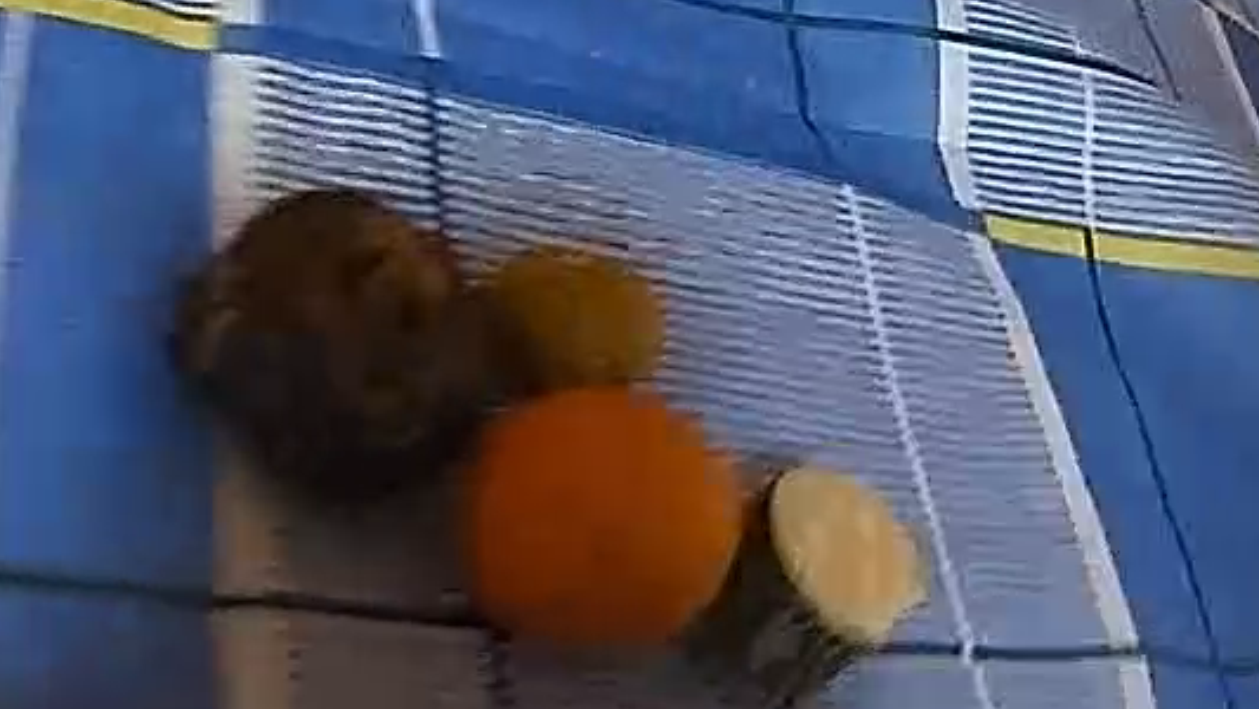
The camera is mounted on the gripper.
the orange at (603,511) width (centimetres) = 4
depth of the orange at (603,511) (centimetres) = 19
